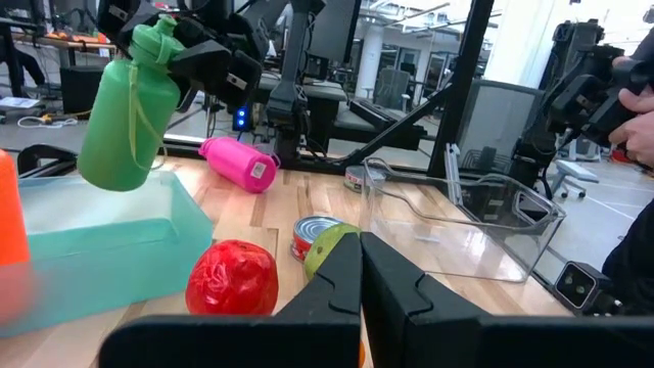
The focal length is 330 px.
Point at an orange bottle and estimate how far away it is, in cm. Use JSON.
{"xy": [14, 249], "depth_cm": 25.0}
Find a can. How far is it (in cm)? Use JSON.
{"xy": [312, 225], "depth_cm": 44.5}
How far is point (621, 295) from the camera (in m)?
0.38
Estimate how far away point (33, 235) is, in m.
0.38
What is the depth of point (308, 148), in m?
0.79
